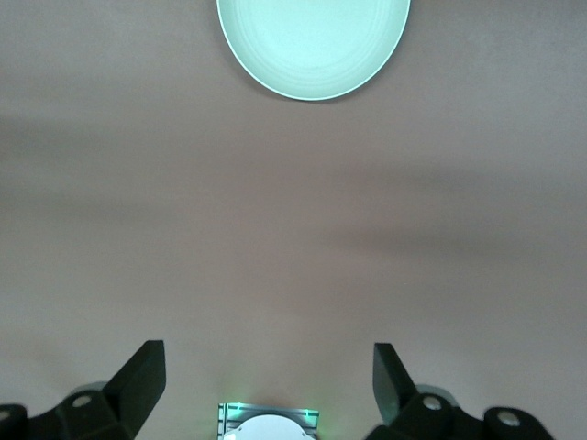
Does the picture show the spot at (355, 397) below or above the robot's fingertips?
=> below
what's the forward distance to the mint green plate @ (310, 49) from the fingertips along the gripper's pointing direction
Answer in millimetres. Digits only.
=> 313
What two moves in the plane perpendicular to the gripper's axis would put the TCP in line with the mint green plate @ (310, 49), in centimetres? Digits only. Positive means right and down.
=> [+3.2, -24.2]
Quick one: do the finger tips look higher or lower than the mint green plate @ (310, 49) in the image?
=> lower
